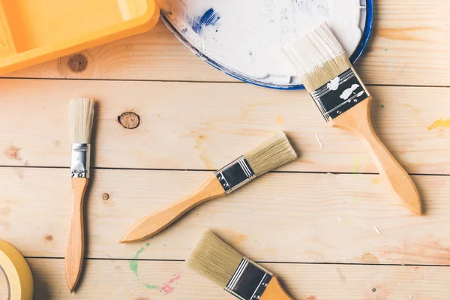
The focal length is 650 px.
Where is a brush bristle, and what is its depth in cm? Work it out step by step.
Position in the image: (318, 58)
Opposite edges: (310, 31), (325, 83)
Size in pixels = √((325 - 310)² + (83 - 31)²) = 54 px
Real size ≈ 5.6 cm
Distance = focal length · real size / size in pixels = 650 · 5.6 / 54 = 67.4 cm
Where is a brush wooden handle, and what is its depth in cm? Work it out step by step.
Position in the image: (381, 155)
Opposite edges: (349, 110), (420, 214)
Size in pixels = √((420 - 349)² + (214 - 110)²) = 126 px
Real size ≈ 13.2 cm
Distance = focal length · real size / size in pixels = 650 · 13.2 / 126 = 68.1 cm
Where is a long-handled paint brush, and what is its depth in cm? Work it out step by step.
Position in the image: (79, 184)
Opposite edges: (71, 292), (83, 98)
Size in pixels = √((83 - 71)² + (292 - 98)²) = 194 px
Real size ≈ 20.8 cm
Distance = focal length · real size / size in pixels = 650 · 20.8 / 194 = 69.7 cm
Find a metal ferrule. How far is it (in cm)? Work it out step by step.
Position in the image: (340, 94)
Opposite edges: (319, 108), (361, 81)
Size in pixels = √((361 - 319)² + (108 - 81)²) = 50 px
Real size ≈ 5.3 cm
Distance = focal length · real size / size in pixels = 650 · 5.3 / 50 = 68.9 cm
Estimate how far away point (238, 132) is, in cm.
70.7
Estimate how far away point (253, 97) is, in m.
0.706
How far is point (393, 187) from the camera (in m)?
0.686
